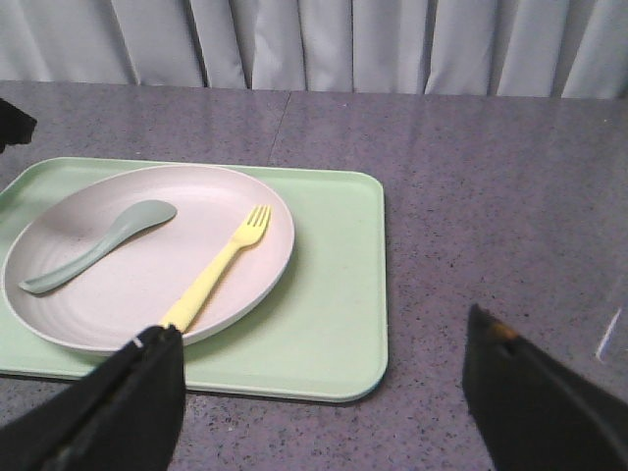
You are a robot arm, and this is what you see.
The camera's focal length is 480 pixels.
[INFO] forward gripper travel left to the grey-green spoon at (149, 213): 32.1cm
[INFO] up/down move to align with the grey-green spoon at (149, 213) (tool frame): Down by 7.6cm
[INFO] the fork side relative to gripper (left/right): Left
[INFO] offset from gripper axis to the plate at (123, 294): Left by 15.3cm and down by 11.6cm
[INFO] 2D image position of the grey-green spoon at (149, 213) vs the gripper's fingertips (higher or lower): Higher
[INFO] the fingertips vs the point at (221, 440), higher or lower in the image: Higher
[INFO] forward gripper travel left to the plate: 24.1cm
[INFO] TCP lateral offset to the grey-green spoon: Left by 15.3cm
